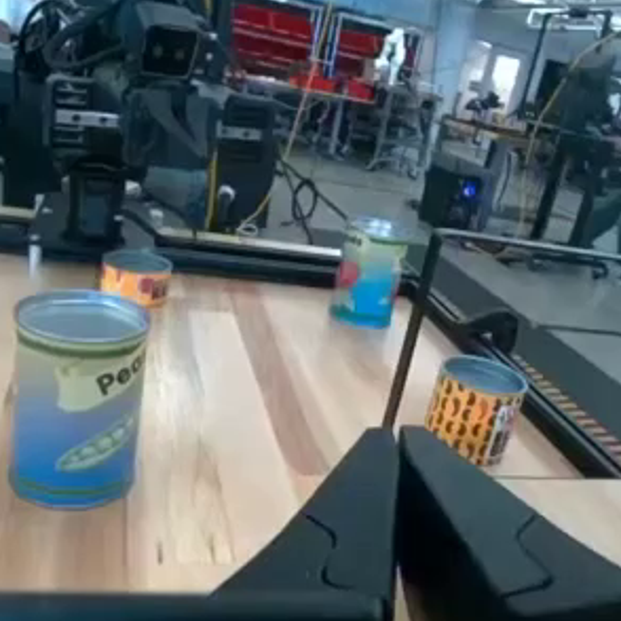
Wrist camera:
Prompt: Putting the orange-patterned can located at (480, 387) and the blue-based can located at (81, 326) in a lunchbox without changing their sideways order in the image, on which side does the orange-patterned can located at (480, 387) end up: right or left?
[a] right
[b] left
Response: a

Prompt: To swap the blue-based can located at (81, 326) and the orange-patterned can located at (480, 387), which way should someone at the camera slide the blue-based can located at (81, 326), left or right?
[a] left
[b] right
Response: b

